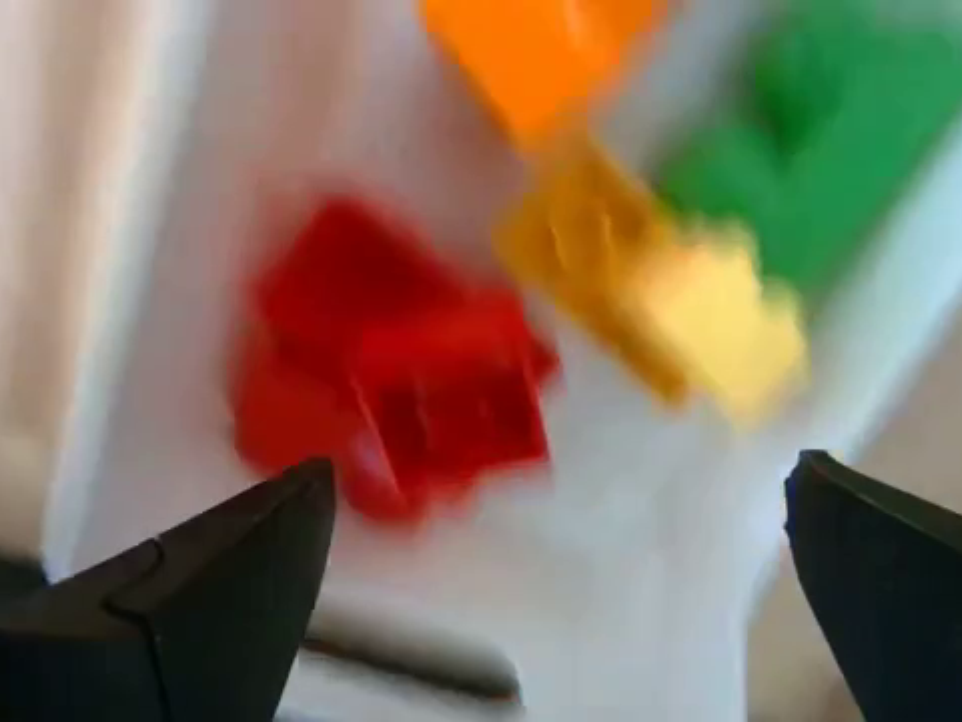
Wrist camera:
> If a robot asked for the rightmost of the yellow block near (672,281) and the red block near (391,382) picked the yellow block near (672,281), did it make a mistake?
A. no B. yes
A.
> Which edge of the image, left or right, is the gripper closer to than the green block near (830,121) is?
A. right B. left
B.
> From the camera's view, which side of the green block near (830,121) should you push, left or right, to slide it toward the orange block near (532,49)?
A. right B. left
A.
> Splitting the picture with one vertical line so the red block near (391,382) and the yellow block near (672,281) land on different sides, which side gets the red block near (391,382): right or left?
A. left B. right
A.
